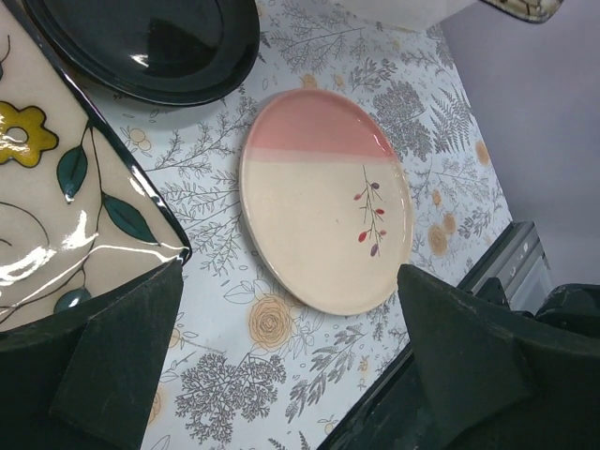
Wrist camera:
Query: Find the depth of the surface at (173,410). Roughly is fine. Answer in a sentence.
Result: Measured from the camera, the surface at (173,410) is 0.23 metres away.
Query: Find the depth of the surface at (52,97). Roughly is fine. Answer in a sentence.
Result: Measured from the camera, the surface at (52,97) is 0.19 metres away.
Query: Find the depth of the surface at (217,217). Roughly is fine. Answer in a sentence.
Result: Measured from the camera, the surface at (217,217) is 0.27 metres away.
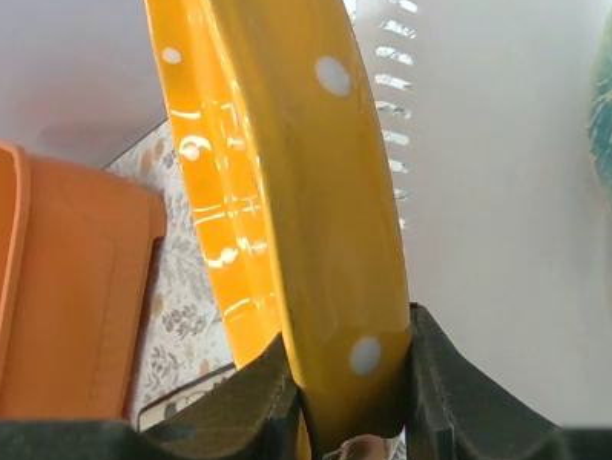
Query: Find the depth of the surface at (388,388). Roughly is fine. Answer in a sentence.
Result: Measured from the camera, the surface at (388,388) is 0.12 metres away.
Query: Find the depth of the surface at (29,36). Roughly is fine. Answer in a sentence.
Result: Measured from the camera, the surface at (29,36) is 0.61 metres away.
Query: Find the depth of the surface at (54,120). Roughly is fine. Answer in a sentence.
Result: Measured from the camera, the surface at (54,120) is 0.80 metres away.
